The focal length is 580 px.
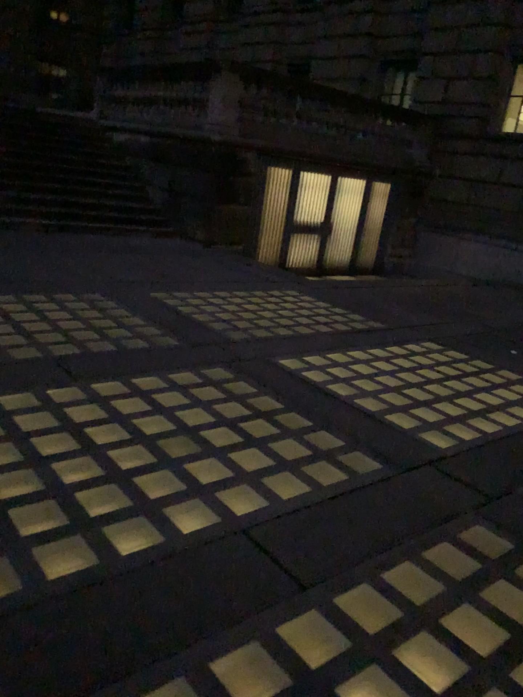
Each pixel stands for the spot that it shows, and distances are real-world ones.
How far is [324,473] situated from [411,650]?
1.11 meters

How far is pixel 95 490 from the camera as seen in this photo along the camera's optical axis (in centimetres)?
250

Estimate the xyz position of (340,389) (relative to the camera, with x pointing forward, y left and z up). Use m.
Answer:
(4.16, -0.58, -0.35)

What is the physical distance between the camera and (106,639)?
1738 millimetres

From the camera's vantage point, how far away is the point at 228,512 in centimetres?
249

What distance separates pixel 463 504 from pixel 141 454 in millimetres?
1605

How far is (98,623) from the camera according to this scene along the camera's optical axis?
1791 mm

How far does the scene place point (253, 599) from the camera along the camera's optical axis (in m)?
2.00

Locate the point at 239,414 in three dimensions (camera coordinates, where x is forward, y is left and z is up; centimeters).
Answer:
(350, 13, -44)

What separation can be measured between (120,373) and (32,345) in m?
0.73

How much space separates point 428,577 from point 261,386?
194 cm

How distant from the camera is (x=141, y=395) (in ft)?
11.6

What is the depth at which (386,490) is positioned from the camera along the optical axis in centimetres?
286

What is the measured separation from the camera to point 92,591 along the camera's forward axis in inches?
75.5

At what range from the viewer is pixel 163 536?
226 centimetres

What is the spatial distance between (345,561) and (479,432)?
1.82 m

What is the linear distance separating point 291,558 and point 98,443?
46.5 inches

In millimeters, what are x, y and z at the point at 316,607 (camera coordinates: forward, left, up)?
(2006, -193, -927)
